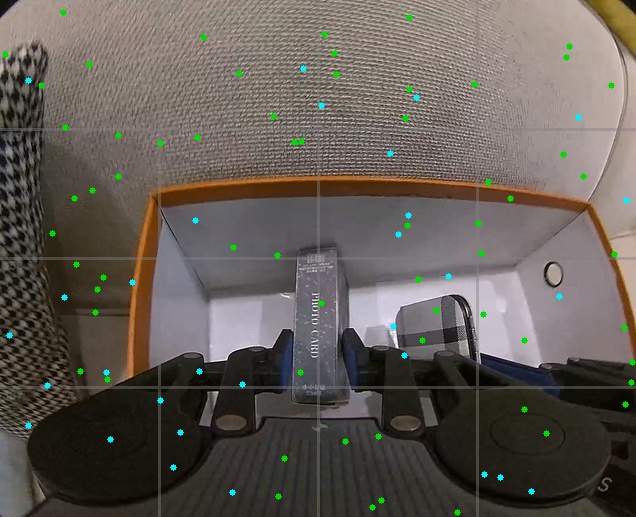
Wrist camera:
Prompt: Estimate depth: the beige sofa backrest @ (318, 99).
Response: 124 millimeters.

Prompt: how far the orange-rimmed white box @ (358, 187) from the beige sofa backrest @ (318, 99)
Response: 48 millimeters.

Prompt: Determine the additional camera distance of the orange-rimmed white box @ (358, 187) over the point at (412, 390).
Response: 52 millimeters.

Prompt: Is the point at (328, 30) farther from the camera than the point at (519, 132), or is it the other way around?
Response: The point at (519, 132).

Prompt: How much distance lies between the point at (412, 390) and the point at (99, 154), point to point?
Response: 167 millimeters.

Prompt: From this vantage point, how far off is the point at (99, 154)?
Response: 107 millimeters.

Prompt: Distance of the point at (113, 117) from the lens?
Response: 98 millimeters.

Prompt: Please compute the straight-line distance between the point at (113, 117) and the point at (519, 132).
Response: 244 millimeters.

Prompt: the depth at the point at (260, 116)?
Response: 124 millimeters.

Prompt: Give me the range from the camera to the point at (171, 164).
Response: 128 millimeters.

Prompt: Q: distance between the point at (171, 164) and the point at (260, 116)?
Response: 51 millimeters.

